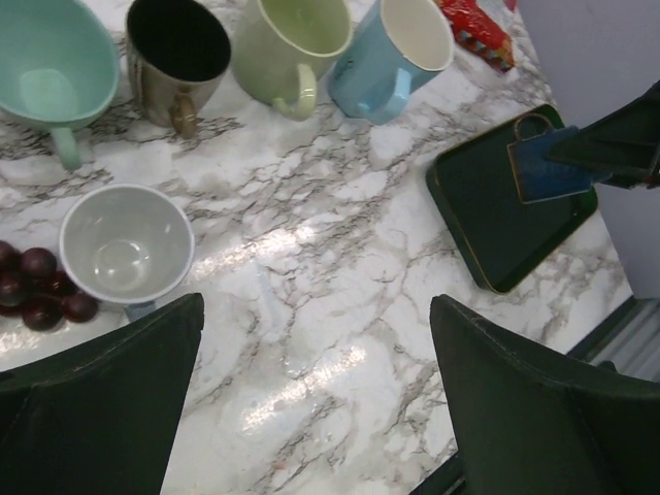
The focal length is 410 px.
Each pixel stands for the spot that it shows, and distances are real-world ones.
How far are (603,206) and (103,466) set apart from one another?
813 mm

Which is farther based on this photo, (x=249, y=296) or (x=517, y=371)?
(x=249, y=296)

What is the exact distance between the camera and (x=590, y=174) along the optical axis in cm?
36.6

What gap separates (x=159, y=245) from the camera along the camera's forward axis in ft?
0.900

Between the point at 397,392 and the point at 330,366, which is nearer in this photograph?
the point at 330,366

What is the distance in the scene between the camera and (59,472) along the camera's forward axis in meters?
0.072

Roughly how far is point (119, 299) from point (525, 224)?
0.503 meters

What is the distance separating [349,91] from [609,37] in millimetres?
497

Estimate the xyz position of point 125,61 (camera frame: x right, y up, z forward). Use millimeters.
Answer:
(-171, 157, 329)

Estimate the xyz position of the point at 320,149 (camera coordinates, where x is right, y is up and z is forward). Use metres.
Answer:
(-0.013, 0.104, 0.408)

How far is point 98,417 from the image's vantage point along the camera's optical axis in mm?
83

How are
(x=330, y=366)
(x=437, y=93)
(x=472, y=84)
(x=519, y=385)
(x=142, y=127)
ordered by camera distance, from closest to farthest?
(x=519, y=385)
(x=142, y=127)
(x=330, y=366)
(x=437, y=93)
(x=472, y=84)

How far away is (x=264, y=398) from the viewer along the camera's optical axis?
32.9 cm

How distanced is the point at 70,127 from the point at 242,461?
266 millimetres

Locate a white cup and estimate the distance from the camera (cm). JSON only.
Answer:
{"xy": [126, 244], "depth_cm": 29.8}

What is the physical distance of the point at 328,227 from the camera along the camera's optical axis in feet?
1.289

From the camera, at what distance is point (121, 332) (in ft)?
0.341

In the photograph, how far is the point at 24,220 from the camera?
274 millimetres
